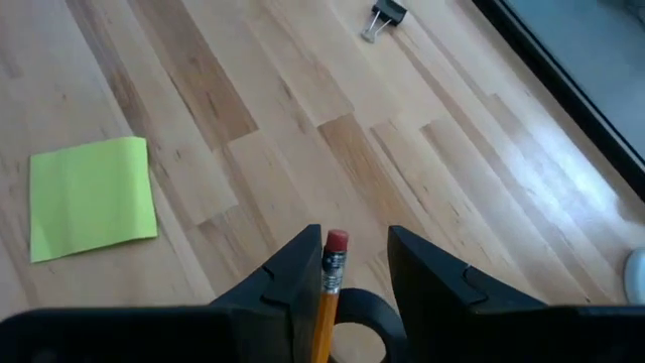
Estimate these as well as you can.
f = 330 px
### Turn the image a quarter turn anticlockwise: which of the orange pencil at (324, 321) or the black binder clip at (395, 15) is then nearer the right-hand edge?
the orange pencil

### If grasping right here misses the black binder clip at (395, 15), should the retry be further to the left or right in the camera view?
right

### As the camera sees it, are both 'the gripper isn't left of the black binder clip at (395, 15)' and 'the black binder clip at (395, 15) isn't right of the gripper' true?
no

